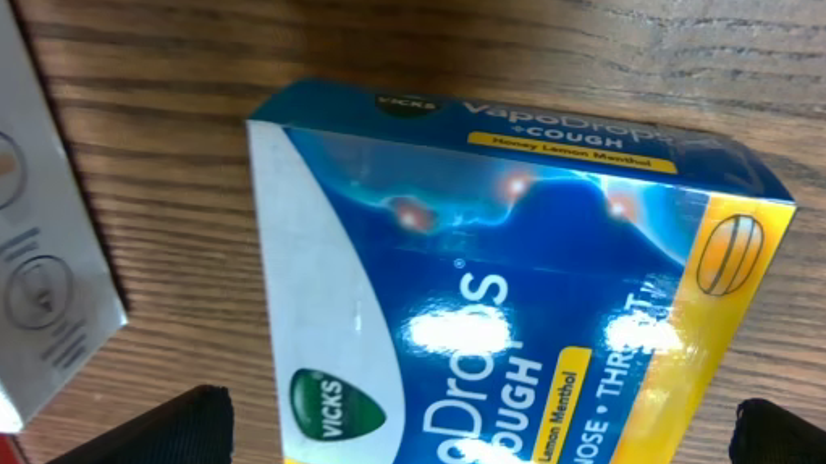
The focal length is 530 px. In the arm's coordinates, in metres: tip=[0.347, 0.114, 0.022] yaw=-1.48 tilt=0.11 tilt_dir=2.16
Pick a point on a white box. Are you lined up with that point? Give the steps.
White box: pixel (42, 307)
Spot straight below the gripper: (476, 404)
Offset right in the image ≈ -0.088 m
Offset up in the image ≈ 0.010 m
Image right, in the arm's axes = (cos(yaw), sin(yaw)) = (cos(-1.48), sin(-1.48)) = (0.091, -0.996)
Image up, in the arm's axes = (-sin(yaw), cos(yaw)) = (0.996, 0.091)
Move = offset right * image right + offset up * image up = -0.088 * (0.091, -0.996) + 0.010 * (0.996, 0.091) = (0.002, 0.089) m
Goal = tip + move = (0.347, 0.114) + (0.002, 0.089) = (0.349, 0.203) m
Length of the move = sqrt(0.002^2 + 0.089^2) = 0.089 m
Lined up (within 0.02 m)? 0.089 >= 0.02, so no
